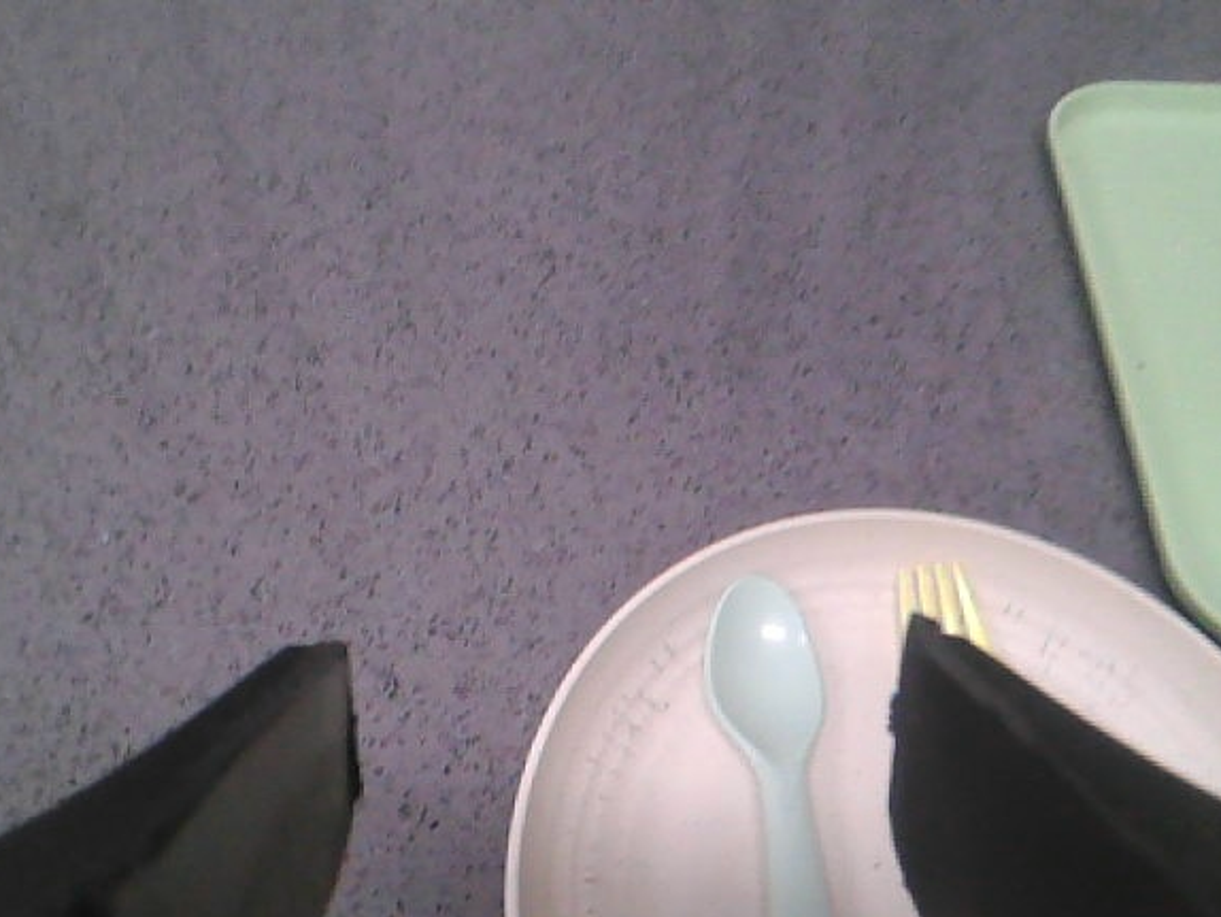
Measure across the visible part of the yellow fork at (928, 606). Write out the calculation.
Real size ~ 2.1 cm
Edges: (898, 606), (975, 606)
Size in the image = 975 - 898 = 77 px
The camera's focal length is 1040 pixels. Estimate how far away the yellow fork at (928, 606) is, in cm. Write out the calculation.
Depth = focal length * real size / size in the image = 1040 * 2.1 / 77 = 28.4 cm
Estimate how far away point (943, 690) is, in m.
0.103
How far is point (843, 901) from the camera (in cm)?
26.4
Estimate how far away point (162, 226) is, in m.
0.413
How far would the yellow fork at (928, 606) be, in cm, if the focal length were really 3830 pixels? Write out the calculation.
Depth = focal length * real size / size in the image = 3830 * 2.1 / 77 = 104.5 cm
